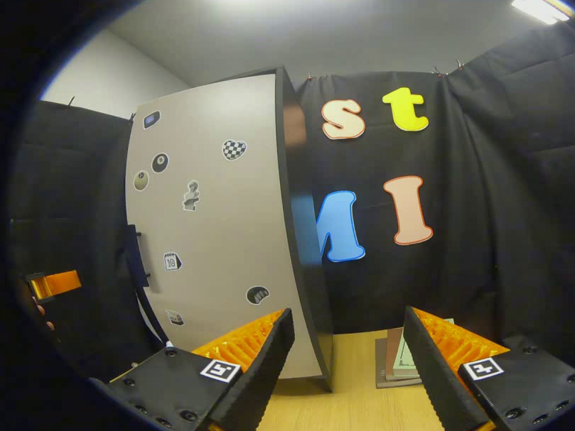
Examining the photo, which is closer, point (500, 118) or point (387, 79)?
point (500, 118)

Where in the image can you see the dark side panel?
(302, 241)

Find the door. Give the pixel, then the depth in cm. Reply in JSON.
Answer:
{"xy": [211, 226], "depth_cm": 43.1}

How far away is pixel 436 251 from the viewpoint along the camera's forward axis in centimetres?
73.6

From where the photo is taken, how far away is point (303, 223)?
0.52 meters

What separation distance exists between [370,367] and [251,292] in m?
0.47

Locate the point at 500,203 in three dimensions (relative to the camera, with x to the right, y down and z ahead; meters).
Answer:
(0.748, -0.054, 0.545)

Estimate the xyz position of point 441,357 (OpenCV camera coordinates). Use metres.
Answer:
(0.063, 0.075, 0.065)

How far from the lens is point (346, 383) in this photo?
0.47m

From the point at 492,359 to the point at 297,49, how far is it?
1.97 m

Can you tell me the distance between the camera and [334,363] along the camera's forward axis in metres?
0.59

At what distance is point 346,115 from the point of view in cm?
88.2

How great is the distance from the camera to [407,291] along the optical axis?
75.8 cm

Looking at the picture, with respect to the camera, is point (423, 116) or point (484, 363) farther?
point (423, 116)

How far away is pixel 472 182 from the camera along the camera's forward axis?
65.9 centimetres

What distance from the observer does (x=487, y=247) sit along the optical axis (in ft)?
1.93

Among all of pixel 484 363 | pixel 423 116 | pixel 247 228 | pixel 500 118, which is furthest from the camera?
pixel 423 116

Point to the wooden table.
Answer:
(346, 411)

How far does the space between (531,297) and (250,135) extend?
3.355ft

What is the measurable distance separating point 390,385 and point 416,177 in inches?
33.19
